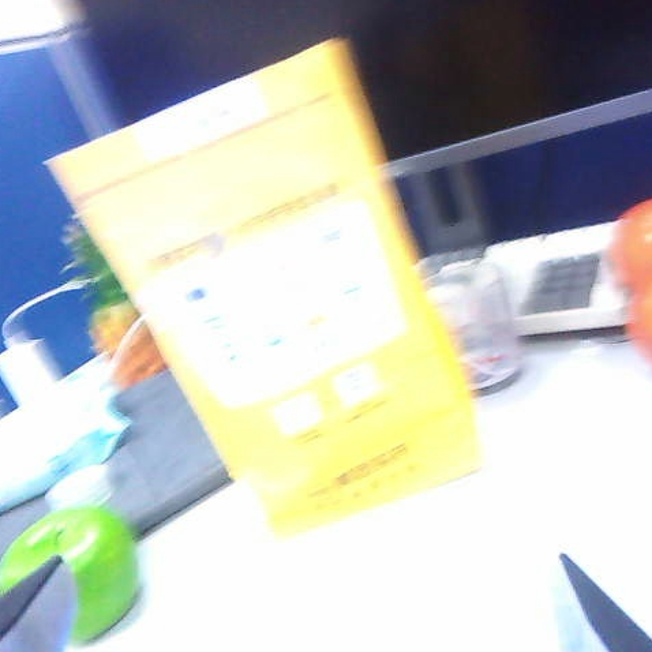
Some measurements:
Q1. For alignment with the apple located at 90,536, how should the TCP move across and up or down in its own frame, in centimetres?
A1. left 16.6; down 23.1

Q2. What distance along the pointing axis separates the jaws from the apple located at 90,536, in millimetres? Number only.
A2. 192

